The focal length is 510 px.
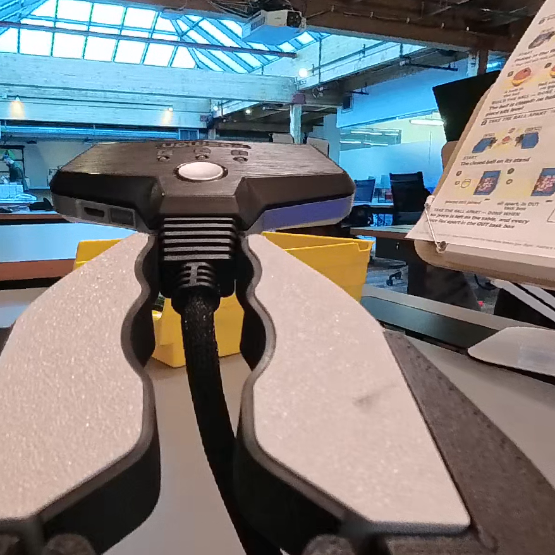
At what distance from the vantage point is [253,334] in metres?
0.10

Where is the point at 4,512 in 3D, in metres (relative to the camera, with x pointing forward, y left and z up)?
(0.059, 0.035, -0.030)

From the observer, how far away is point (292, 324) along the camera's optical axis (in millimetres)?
97

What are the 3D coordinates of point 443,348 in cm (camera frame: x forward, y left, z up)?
(55.9, -16.0, -7.4)

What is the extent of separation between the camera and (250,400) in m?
0.08

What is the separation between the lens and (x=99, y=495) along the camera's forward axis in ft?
0.21

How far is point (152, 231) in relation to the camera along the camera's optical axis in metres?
0.14

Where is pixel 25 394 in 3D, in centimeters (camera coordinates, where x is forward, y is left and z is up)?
(7.5, 4.0, -1.9)

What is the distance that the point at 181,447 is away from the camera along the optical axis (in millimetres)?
314

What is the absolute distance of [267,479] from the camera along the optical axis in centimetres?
7.2

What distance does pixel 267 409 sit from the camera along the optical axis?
0.08 metres

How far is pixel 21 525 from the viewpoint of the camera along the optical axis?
59 millimetres
